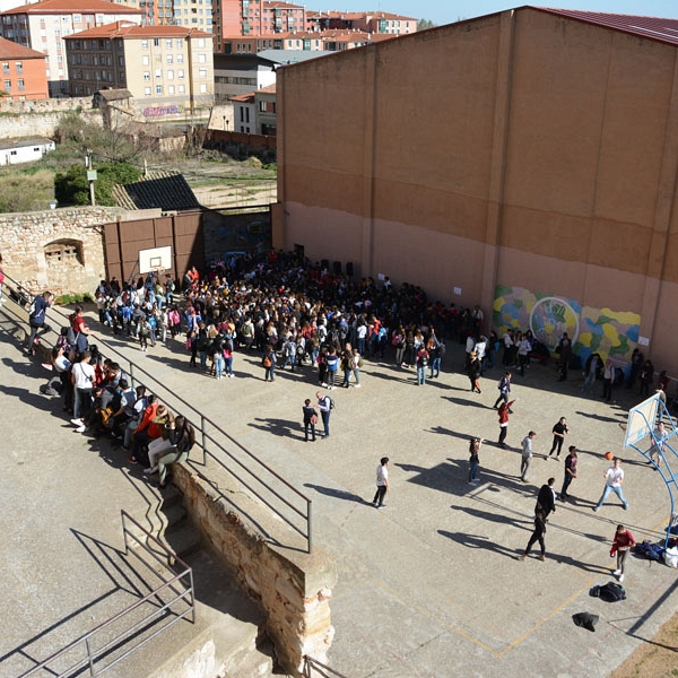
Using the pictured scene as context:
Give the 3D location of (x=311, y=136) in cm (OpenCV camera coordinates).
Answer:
(-104, -763, 2866)

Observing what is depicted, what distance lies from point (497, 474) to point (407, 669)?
600 cm

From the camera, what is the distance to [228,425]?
18.0 m

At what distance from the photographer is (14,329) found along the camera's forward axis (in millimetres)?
17156

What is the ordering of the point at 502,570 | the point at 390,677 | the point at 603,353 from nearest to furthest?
the point at 390,677
the point at 502,570
the point at 603,353

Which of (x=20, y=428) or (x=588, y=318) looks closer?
(x=20, y=428)

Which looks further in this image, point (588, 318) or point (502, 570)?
point (588, 318)

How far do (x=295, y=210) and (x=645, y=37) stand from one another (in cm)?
1511

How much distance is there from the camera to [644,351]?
20.2 meters

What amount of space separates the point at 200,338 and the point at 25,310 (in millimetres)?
4647

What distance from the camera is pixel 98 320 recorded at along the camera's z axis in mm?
25141

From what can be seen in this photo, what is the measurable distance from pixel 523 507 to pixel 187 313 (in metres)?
11.8

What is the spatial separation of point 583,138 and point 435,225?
232 inches

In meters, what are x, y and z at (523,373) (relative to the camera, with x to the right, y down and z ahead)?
(5.15, 0.96, 21.23)

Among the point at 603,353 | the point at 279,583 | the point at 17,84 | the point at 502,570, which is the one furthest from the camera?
the point at 17,84

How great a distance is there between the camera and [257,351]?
22609 mm

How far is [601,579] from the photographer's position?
1290 cm

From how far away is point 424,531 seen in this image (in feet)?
46.1

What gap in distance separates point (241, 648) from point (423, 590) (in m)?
4.66

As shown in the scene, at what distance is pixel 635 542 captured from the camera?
45.1 ft

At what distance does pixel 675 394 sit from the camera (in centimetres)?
1950

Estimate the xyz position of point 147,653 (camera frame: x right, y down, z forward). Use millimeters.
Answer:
(-1956, 3214, 7777)

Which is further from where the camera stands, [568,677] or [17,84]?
[17,84]
